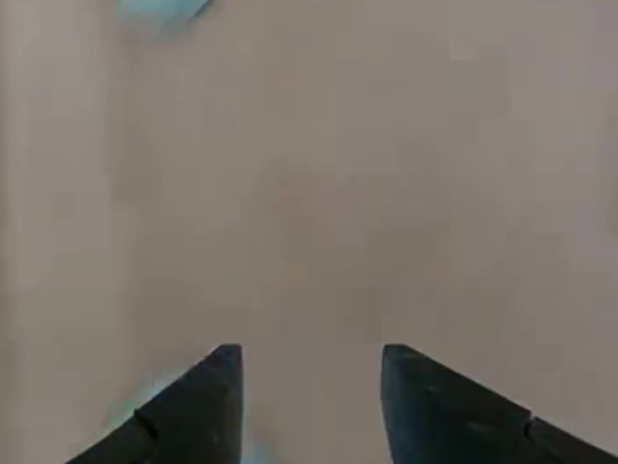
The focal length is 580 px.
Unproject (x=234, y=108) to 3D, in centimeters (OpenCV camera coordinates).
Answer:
(-2.4, -3.9, 18.3)

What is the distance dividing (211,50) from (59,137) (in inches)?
2.45

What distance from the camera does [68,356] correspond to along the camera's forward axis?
0.19 metres

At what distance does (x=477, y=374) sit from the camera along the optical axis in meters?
0.17

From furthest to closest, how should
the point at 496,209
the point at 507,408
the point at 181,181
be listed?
the point at 181,181 > the point at 496,209 > the point at 507,408

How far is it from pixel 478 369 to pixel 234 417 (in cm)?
9.8

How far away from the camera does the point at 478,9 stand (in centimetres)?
17.0

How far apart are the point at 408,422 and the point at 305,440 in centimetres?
9.1

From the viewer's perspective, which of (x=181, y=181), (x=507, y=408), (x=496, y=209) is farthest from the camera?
(x=181, y=181)

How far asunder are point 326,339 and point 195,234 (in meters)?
0.05

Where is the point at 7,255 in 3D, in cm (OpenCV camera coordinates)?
(-10.9, 0.8, 19.9)

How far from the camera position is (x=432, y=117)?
17.1 centimetres

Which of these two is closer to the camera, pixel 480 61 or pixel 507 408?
pixel 507 408

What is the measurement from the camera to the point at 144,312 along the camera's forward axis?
7.36 inches

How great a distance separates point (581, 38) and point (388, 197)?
0.07 metres

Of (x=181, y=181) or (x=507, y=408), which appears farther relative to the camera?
(x=181, y=181)

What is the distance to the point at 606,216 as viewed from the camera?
160 mm

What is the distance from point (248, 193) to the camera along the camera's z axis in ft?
0.59

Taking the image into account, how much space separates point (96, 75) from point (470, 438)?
0.568 feet

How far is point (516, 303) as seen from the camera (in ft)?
0.54

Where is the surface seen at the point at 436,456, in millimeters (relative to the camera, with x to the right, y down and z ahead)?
(18, 32, 81)

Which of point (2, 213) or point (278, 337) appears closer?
point (278, 337)

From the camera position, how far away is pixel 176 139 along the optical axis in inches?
7.37
